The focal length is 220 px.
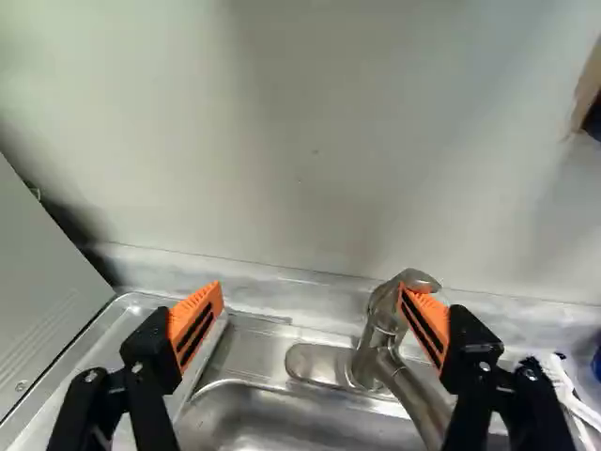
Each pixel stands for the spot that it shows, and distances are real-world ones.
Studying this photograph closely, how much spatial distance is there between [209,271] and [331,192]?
267mm

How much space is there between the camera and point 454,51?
18.4 cm

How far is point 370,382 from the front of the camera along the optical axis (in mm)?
309

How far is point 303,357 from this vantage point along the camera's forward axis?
366mm

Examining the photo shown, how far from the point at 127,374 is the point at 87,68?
1.102 ft

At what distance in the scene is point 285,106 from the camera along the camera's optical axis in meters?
0.236

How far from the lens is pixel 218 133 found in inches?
10.52

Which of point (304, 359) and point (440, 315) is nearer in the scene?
point (440, 315)

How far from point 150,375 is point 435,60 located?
0.296 m

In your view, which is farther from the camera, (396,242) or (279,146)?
(396,242)

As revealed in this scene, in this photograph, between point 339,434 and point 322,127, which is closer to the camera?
point 322,127

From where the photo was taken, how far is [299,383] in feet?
1.119

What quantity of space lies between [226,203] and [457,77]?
30.3cm

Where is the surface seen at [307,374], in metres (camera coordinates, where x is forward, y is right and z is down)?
(0.347, -0.002, 0.216)

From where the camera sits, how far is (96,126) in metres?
0.288

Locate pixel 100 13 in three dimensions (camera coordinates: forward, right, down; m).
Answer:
(0.208, -0.207, -0.220)

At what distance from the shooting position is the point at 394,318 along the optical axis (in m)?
0.229

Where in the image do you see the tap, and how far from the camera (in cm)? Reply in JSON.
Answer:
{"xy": [380, 347], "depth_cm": 25.5}
